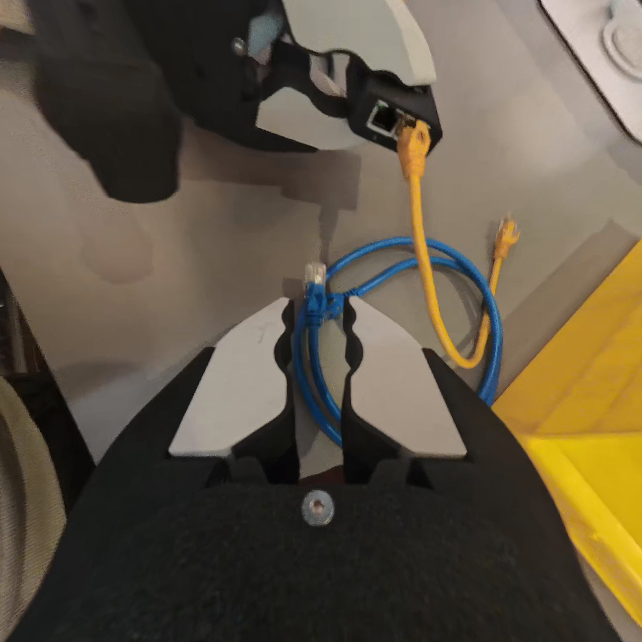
The distance from the camera to pixel <537, 22> is 12.2 inches.
Out of pixel <245, 338> and pixel <185, 100>, closest to the camera is pixel <245, 338>.
Measured in 3D, the distance from pixel <279, 494> to pixel <623, 366> is 7.5 inches.
In the real scene, pixel <185, 100> and pixel <537, 22> are separated by 16.9 inches, point to point.
Checking pixel <279, 494> against pixel <461, 282>, the one with less depth is pixel <279, 494>.
